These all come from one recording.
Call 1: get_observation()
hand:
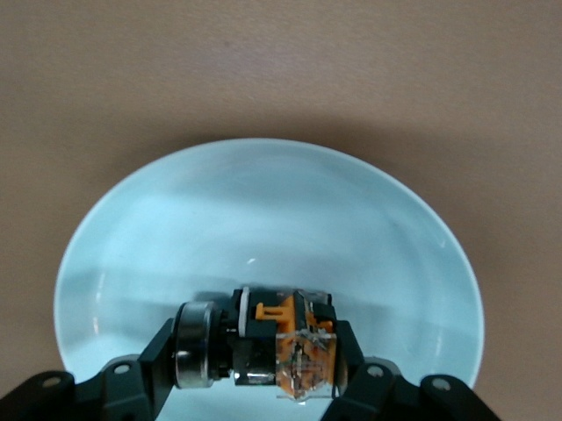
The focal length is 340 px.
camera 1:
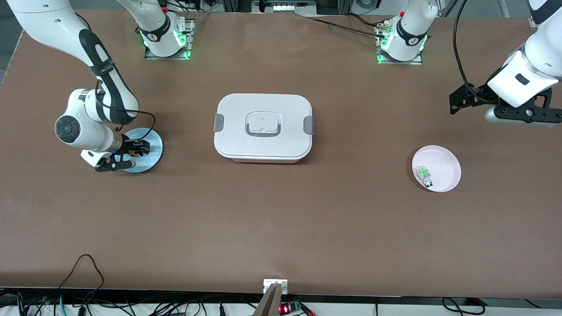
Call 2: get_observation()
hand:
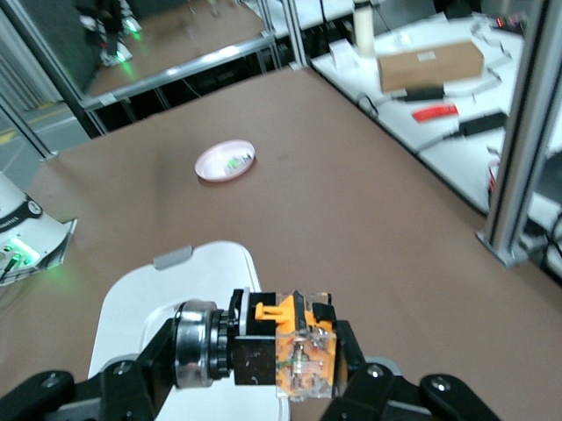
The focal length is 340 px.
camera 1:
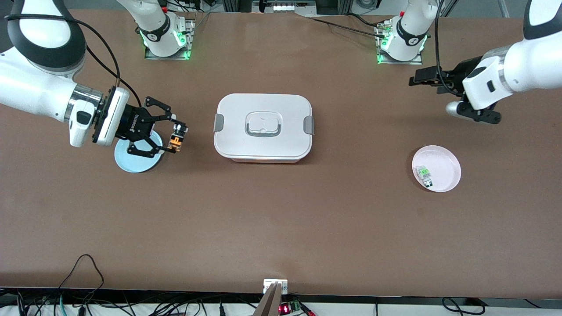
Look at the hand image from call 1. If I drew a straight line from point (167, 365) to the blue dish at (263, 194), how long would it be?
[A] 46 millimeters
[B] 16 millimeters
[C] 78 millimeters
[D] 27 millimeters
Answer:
C
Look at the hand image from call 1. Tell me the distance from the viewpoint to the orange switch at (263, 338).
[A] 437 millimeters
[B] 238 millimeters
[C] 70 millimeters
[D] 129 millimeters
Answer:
D
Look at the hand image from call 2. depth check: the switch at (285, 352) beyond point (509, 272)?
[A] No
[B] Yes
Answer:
A
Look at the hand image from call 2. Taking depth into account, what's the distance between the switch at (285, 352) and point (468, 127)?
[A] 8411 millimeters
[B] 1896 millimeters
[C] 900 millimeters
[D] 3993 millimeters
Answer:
C
